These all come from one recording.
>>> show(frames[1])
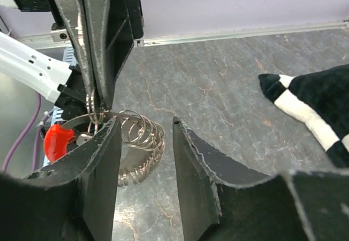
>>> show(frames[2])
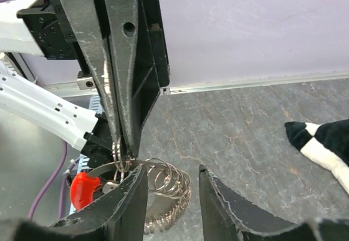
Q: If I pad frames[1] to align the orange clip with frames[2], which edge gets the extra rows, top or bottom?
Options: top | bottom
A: top
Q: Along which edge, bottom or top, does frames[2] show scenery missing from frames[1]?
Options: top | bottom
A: top
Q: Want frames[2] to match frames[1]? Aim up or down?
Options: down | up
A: down
